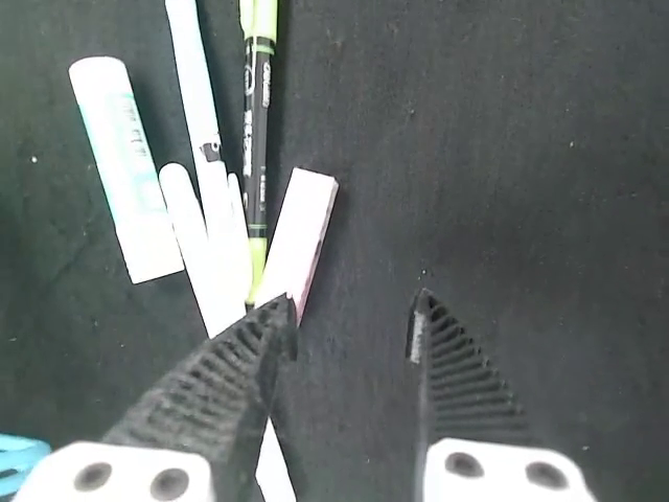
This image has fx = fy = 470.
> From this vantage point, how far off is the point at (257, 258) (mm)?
Roughly 184 mm
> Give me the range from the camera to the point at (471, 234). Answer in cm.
Roughly 18.8 cm
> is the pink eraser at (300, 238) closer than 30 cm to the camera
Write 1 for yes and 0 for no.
1
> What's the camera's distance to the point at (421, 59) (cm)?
Roughly 18.4 cm
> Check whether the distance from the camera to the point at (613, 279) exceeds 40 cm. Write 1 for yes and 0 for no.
0
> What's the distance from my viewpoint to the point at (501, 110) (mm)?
Roughly 184 mm
